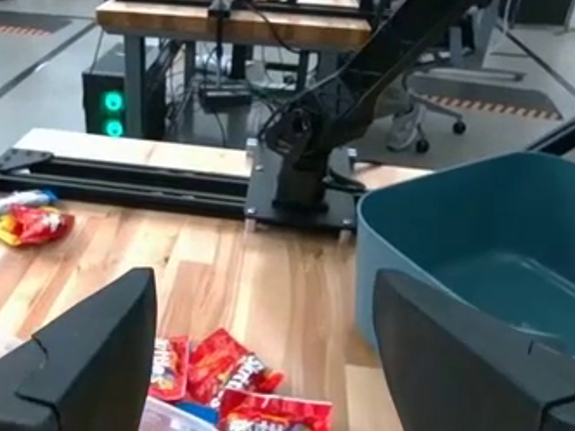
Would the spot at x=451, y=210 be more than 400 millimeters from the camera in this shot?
yep
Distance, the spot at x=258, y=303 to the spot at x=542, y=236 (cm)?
31.2 centimeters
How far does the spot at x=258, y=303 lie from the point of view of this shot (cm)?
53.9 centimeters
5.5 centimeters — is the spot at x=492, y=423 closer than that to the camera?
nope
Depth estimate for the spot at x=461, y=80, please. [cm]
371.6 centimeters
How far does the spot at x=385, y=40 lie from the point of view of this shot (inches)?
20.5 inches
